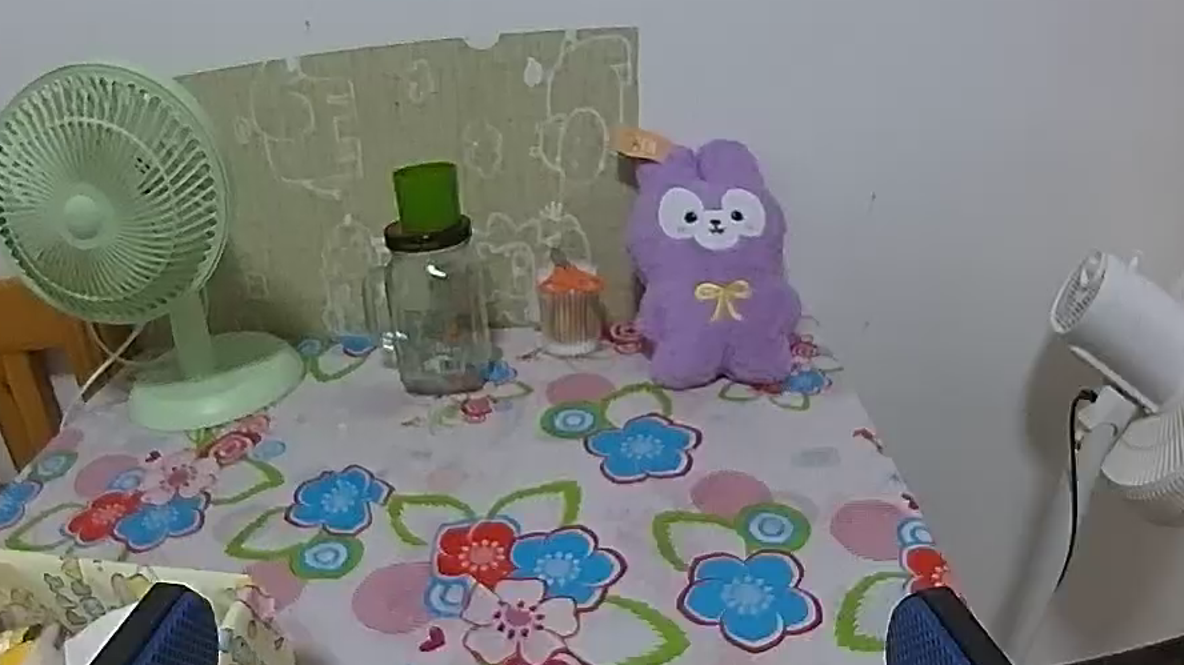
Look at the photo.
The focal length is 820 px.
(1) the purple plush toy how wide
Report lengths in inches. Roughly is fine. Just the number.
Solution: 5
(2) How far is it from the purple plush toy at (707, 225) over to the green desk fan at (107, 183)? Report lengths in inches. Roughly is fine. Just the number.
Solution: 19
(3) camera to the green desk fan distance pls
Report lengths in inches. Roughly is fine. Just the number.
Solution: 21
